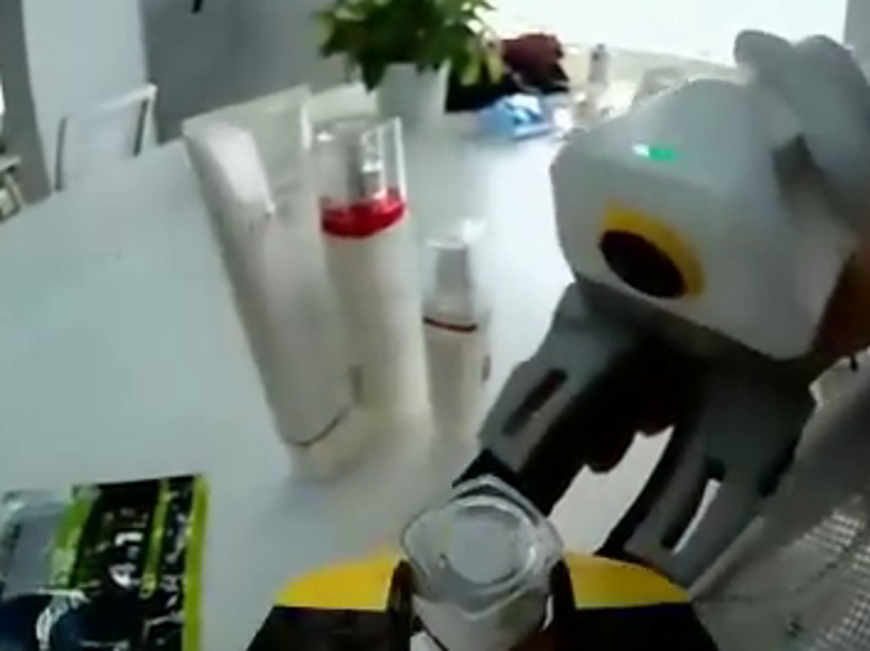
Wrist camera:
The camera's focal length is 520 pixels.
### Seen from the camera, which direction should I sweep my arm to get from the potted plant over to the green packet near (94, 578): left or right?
left

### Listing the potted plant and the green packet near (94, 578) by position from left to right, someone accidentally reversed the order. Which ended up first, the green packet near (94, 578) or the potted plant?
the potted plant

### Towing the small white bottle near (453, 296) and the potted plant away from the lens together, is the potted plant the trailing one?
no

